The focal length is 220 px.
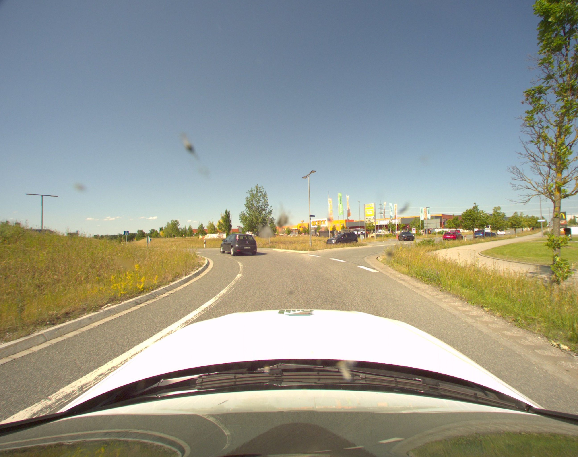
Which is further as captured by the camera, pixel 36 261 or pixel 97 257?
pixel 97 257

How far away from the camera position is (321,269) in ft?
28.2

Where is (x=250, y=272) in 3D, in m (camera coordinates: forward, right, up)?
(8.10, -1.57, -1.66)

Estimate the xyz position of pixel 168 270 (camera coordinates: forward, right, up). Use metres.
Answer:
(7.25, -4.18, -1.43)

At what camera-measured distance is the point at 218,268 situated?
8915 millimetres

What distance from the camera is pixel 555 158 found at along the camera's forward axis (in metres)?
4.11

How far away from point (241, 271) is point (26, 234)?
8435mm

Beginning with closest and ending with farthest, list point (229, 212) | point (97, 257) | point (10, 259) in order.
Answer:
point (10, 259) → point (97, 257) → point (229, 212)

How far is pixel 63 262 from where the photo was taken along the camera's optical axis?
677cm

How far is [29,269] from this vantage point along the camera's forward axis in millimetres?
5536

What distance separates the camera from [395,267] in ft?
27.4

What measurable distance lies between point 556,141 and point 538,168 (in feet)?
1.74

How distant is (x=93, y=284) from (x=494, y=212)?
50028mm

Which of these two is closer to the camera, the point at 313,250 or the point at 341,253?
the point at 341,253

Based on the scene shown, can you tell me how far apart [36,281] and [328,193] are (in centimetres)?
4000

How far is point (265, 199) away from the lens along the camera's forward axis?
137 feet

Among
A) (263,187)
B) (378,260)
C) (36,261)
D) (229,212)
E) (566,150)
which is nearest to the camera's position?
(566,150)

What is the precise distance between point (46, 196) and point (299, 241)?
32942mm

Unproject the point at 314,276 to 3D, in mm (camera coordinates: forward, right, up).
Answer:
(7248, 708, -1617)

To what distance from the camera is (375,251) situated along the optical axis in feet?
60.1

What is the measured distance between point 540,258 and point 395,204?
5697 centimetres

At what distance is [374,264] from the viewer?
9.76 meters

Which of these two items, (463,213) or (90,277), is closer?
(90,277)
